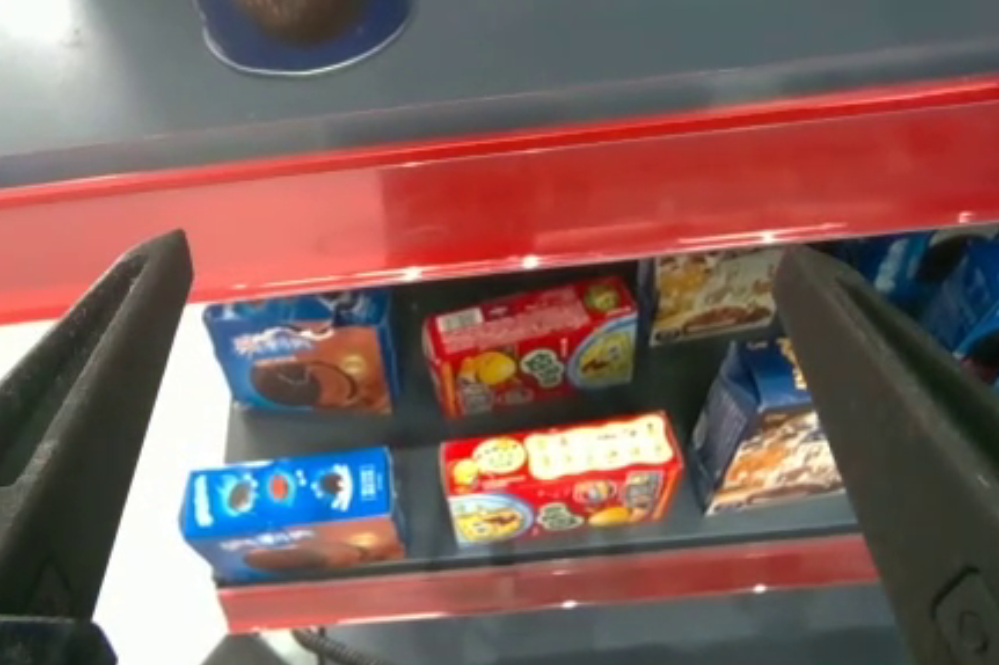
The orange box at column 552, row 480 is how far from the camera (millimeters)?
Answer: 482mm, roughly.
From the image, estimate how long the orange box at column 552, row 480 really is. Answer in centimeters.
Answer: About 15cm.
